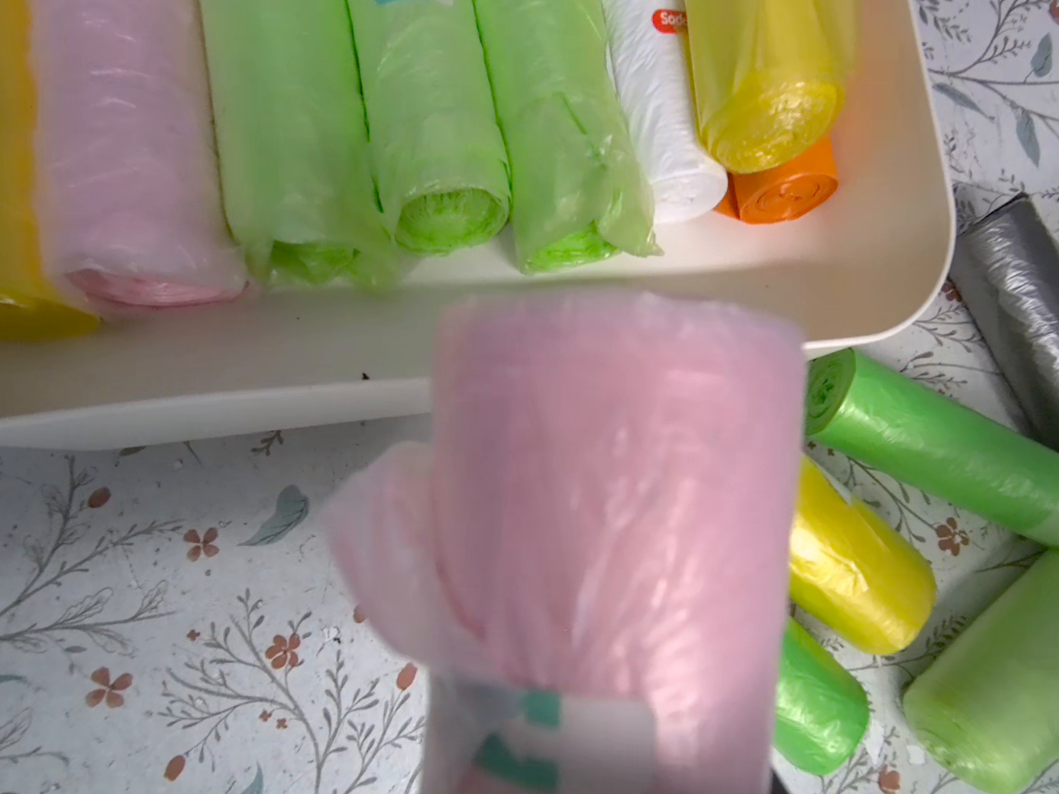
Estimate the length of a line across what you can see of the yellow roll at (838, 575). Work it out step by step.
Actual size ~ 4.6 cm
Opposite edges: (809, 612), (882, 520)
Apparent size = sqrt((882 - 809)**2 + (612 - 520)**2) = 117 px
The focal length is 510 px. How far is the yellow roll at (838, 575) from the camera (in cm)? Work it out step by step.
Depth = focal length * actual size / apparent size = 510 * 4.6 / 117 = 20.1 cm
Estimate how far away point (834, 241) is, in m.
0.242
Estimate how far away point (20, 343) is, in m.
0.187
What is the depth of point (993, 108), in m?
0.302
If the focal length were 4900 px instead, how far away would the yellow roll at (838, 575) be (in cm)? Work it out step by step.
Depth = focal length * actual size / apparent size = 4900 * 4.6 / 117 = 192.6 cm
